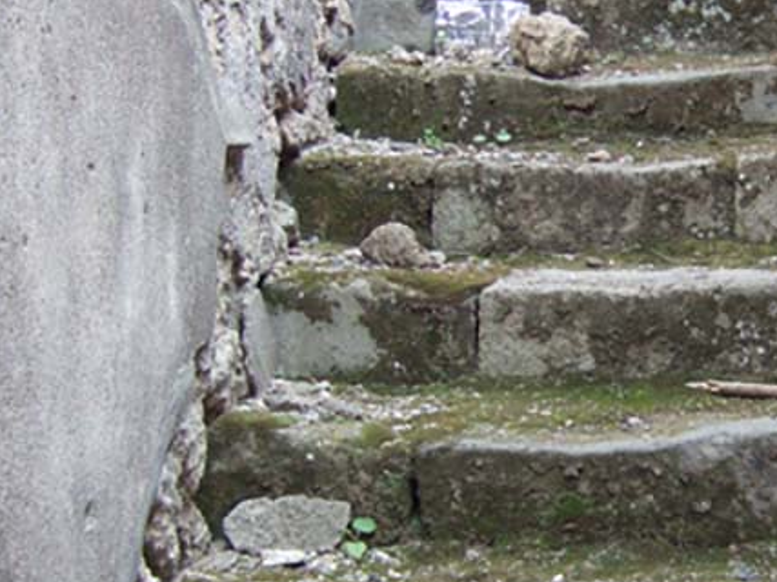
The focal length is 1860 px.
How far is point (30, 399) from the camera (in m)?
1.716
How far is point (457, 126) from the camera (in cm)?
286.9
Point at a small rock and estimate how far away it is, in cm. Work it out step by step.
Location: (288, 526)
Opposite edges: (222, 528), (352, 521)
Apparent size = √((352 - 222)² + (528 - 521)²) = 130 px
True size ≈ 15.4 cm
Distance = focal length × true size / apparent size = 1860 × 15.4 / 130 = 220.3 cm
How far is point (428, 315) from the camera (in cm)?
246.9
